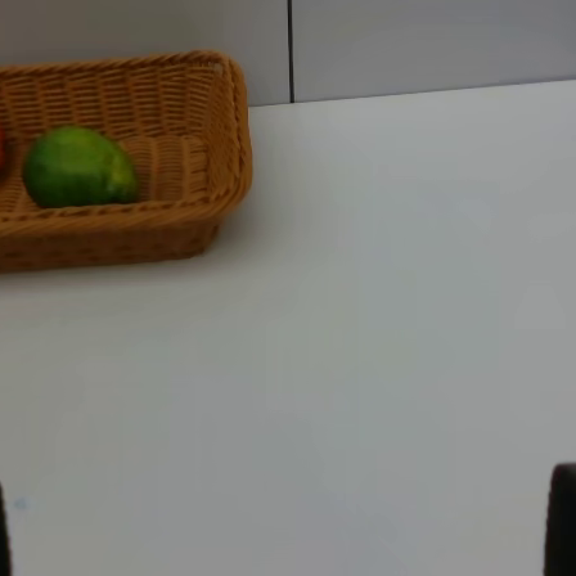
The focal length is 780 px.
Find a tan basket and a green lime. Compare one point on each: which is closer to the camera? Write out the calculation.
Tan basket: at (172, 108), depth: about 66.1 cm
Green lime: at (76, 166), depth: about 54.7 cm
Comparison: 54.7 < 66.1
Answer: green lime
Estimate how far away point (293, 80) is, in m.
0.692
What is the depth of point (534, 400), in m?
0.468
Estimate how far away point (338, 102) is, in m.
0.704
